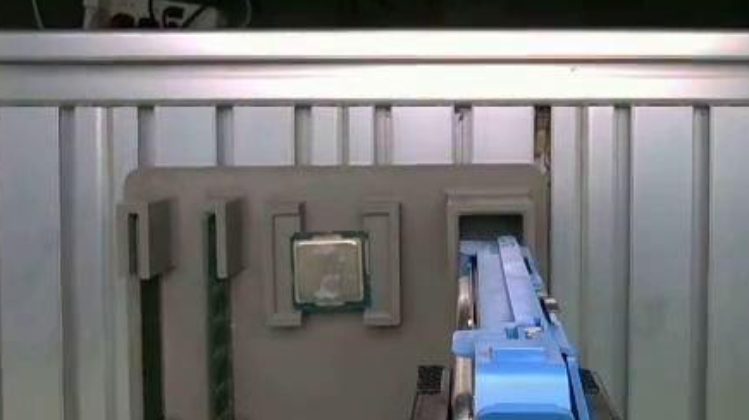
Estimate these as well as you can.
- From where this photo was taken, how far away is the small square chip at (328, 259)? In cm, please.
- 32.0cm.
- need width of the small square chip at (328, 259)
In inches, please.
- 1.4in.
